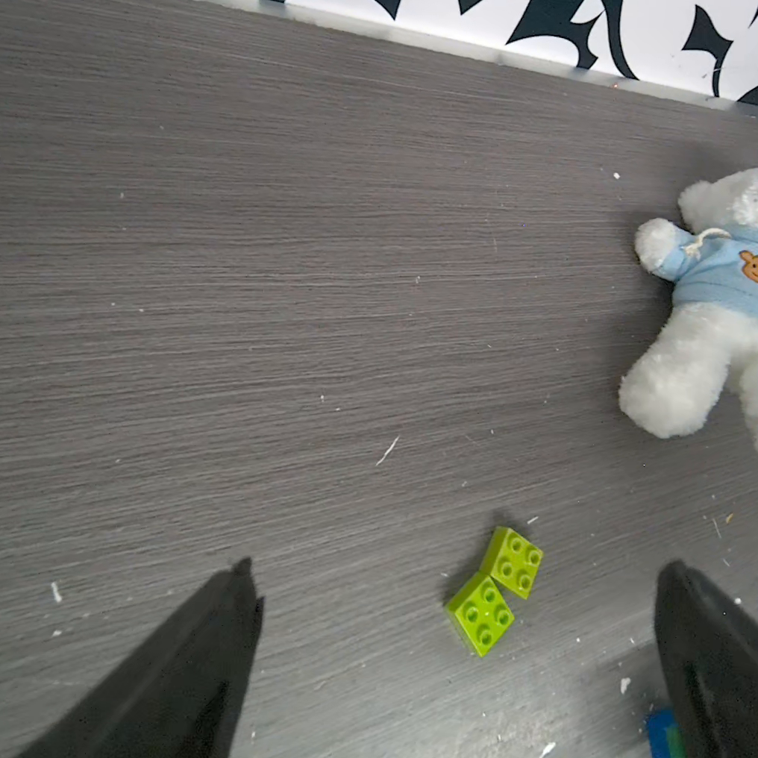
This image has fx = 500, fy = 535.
Prompt: How far should you strafe to line up with the green brick located at <476, 609>?
Response: 1.9 centimeters right

Prompt: Quick check: fingertips to the green brick located at <476, 609>, along the approach axis, how far?
Response: 14.3 centimeters

Prompt: In the gripper's own coordinates, how far up or down is the green brick located at <476, 609> from its approach axis?
Response: 21.0 centimeters down

